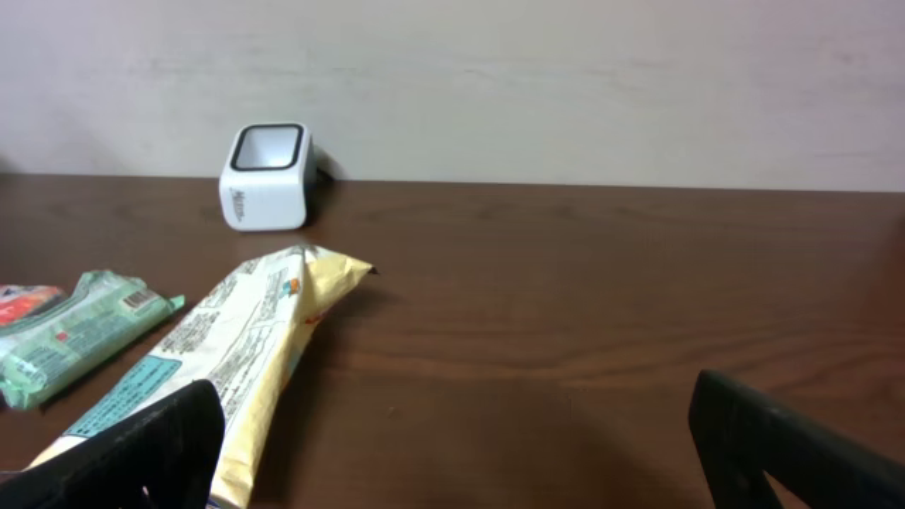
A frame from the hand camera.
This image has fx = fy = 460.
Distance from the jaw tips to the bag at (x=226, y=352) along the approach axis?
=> 14.9 centimeters
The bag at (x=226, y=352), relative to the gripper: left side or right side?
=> Left
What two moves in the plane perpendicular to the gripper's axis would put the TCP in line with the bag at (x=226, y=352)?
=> 13.3 centimeters to the left, then 9.6 centimeters down
